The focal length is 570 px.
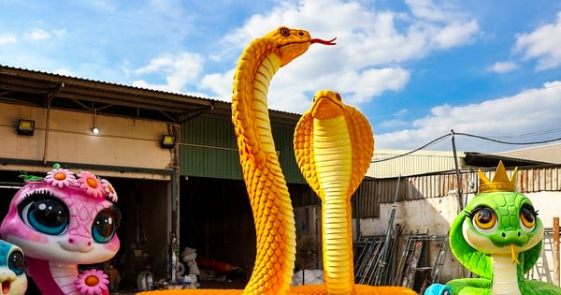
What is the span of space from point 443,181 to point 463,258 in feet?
21.7

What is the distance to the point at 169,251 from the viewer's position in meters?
12.0

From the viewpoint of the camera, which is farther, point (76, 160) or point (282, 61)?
point (76, 160)

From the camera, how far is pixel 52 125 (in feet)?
34.1

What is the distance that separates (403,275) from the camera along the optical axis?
11.9 meters

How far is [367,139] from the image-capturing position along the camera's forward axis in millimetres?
5320

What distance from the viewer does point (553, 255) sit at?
31.1ft

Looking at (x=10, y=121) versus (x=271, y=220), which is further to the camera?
(x=10, y=121)

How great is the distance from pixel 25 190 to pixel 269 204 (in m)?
2.06

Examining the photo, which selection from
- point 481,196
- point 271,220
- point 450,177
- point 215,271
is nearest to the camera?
point 271,220

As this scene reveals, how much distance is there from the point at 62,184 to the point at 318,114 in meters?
2.24

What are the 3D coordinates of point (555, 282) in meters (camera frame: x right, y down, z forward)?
(4.51, 2.20, 9.34)

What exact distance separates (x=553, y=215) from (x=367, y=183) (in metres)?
4.58

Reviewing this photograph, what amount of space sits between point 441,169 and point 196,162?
7.97 m

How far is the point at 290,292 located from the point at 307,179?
3.45 ft

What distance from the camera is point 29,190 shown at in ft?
15.3

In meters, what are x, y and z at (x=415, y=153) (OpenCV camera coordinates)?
(4.27, 0.18, 18.05)

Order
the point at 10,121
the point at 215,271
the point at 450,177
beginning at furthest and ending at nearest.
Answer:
the point at 215,271
the point at 450,177
the point at 10,121

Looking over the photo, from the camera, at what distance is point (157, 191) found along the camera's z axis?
42.2ft

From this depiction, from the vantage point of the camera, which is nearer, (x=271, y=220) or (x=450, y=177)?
(x=271, y=220)

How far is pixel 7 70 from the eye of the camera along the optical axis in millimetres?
8859

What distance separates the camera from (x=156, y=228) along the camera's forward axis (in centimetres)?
1288

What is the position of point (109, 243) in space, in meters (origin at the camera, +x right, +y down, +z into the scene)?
(-1.47, 0.83, 4.93)
